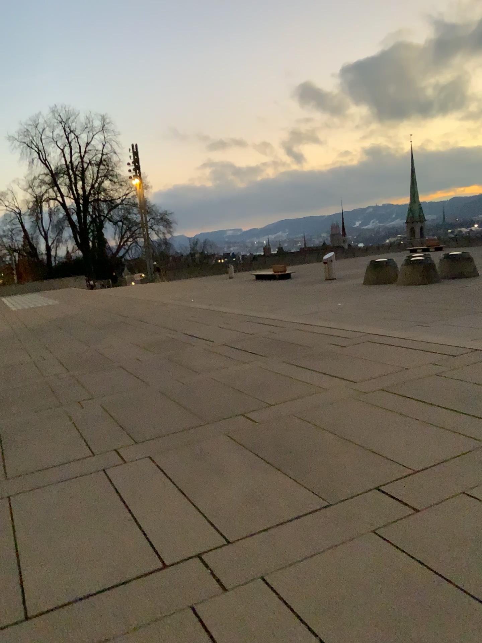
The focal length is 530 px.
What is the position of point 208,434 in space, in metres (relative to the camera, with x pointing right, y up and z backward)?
(-0.29, -1.12, -4.97)

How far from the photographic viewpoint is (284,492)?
12.2ft

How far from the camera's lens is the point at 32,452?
16.2ft

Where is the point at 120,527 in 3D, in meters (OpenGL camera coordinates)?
(-0.78, -1.39, -3.48)

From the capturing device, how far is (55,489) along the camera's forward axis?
4129 millimetres

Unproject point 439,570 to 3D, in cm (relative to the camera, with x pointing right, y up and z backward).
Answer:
(100, -129, -269)

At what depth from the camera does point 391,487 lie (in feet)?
11.8

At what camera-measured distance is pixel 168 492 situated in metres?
3.90

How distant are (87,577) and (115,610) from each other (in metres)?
0.37

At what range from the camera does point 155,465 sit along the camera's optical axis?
443 cm

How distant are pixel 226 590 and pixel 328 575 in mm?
534

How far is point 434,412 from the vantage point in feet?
15.7

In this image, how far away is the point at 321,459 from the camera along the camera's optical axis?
417 cm

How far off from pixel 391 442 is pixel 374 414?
657mm

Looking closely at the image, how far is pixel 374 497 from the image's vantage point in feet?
11.5
